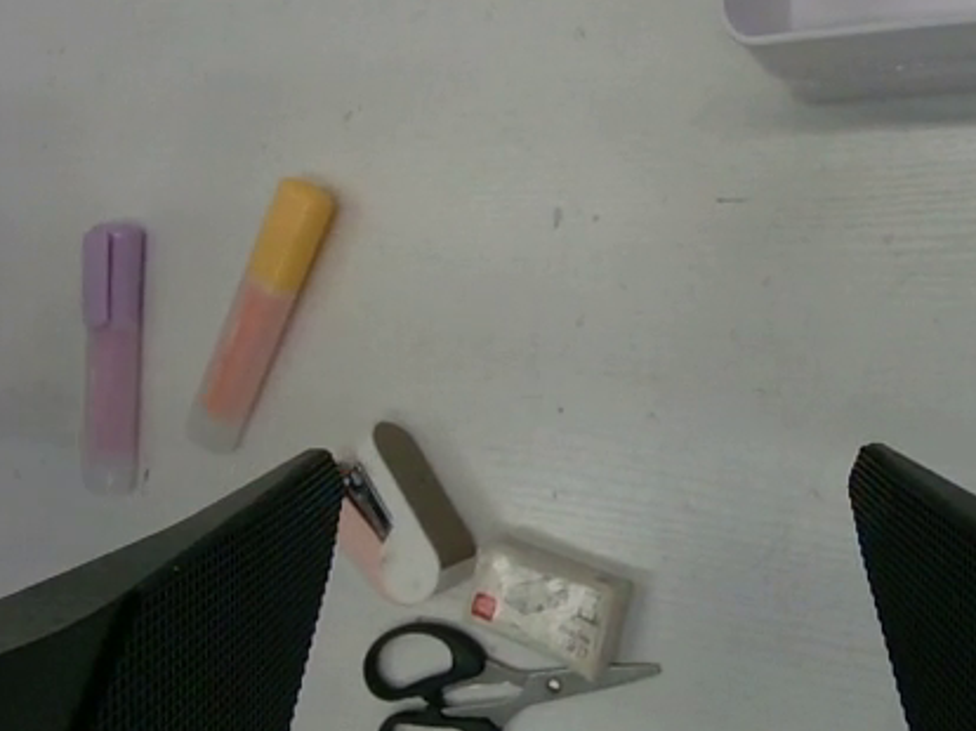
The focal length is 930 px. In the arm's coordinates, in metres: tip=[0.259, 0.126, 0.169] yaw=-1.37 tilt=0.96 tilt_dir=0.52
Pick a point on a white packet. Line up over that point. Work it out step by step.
White packet: pixel (550, 609)
Spot straight below the gripper: (803, 394)
Gap right in the image ≈ -0.083 m
Gap up in the image ≈ -0.075 m
Image right, in the arm's axes = (cos(yaw), sin(yaw)) = (cos(-1.37), sin(-1.37)) = (0.199, -0.980)
Image up, in the arm's axes = (-sin(yaw), cos(yaw)) = (0.980, 0.199)
Move = gap right × image right + gap up × image up = -0.083 × (0.199, -0.980) + (-0.075) × (0.980, 0.199) = (-0.090, 0.066) m
Goal = tip + move = (0.259, 0.126) + (-0.090, 0.066) = (0.169, 0.192) m
Length of the move = √((-0.090)² + 0.066²) = 0.112 m
Lined up already (within 0.02 m)? 0.112 ≥ 0.02, so no
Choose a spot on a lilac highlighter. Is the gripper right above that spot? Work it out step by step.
Lilac highlighter: pixel (116, 354)
Spot straight below the gripper: (803, 394)
Gap right in the image ≈ -0.294 m
Gap up in the image ≈ 0.011 m
Image right, in the arm's axes = (cos(yaw), sin(yaw)) = (cos(-1.37), sin(-1.37)) = (0.199, -0.980)
Image up, in the arm's axes = (-sin(yaw), cos(yaw)) = (0.980, 0.199)
Move = gap right × image right + gap up × image up = -0.294 × (0.199, -0.980) + 0.011 × (0.980, 0.199) = (-0.048, 0.290) m
Goal = tip + move = (0.259, 0.126) + (-0.048, 0.290) = (0.211, 0.416) m
Length of the move = √((-0.048)² + 0.290²) = 0.294 m
Lined up (within 0.02 m)? 0.294 ≥ 0.02, so no
